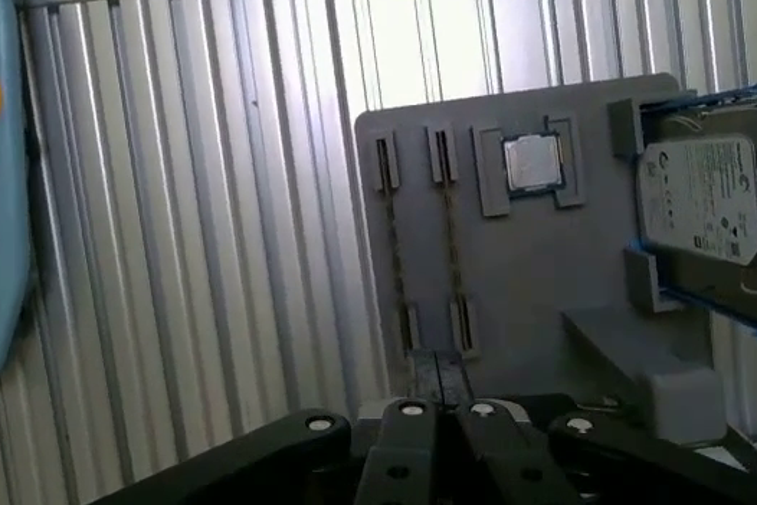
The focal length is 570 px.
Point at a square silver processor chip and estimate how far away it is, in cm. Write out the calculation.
Position in the image: (531, 156)
Edges: (530, 136), (537, 190)
Size in pixels = √((537 - 530)² + (190 - 136)²) = 54 px
Real size ≈ 3.3 cm
Distance from the camera = focal length × real size / size in pixels = 570 × 3.3 / 54 = 34.8 cm
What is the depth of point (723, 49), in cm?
36.0
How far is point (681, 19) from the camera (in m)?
0.36
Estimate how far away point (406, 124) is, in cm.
35.8
